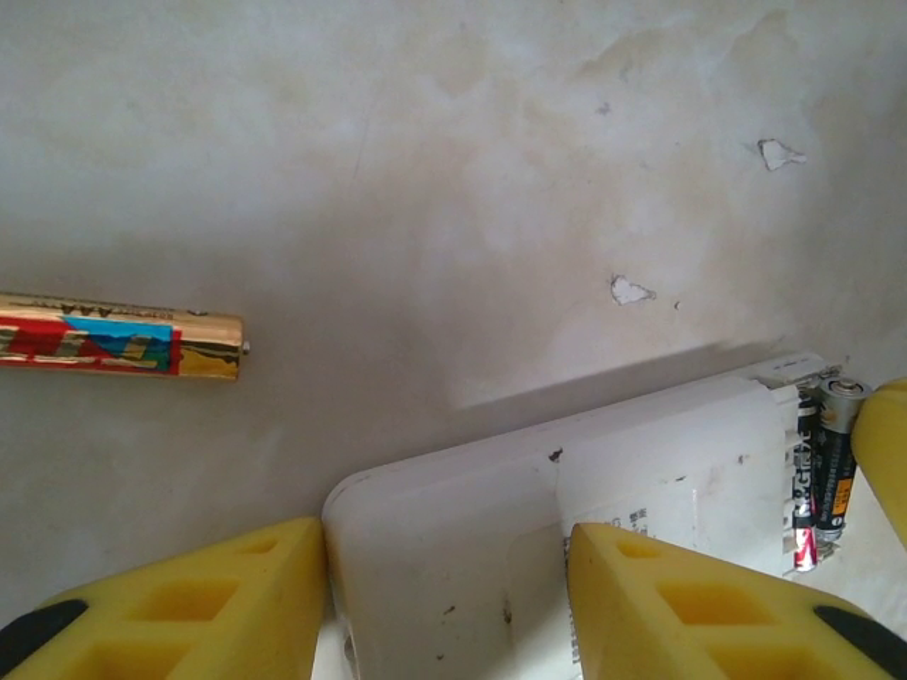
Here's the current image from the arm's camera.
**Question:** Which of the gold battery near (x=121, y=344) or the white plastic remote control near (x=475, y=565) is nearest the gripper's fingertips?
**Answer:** The white plastic remote control

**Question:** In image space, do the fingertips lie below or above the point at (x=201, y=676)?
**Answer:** Above

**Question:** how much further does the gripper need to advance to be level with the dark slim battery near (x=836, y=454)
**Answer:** 3.1 cm

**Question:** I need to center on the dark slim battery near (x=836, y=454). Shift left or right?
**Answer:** Right

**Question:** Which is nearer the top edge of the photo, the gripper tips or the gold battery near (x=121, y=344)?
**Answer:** The gold battery near (x=121, y=344)

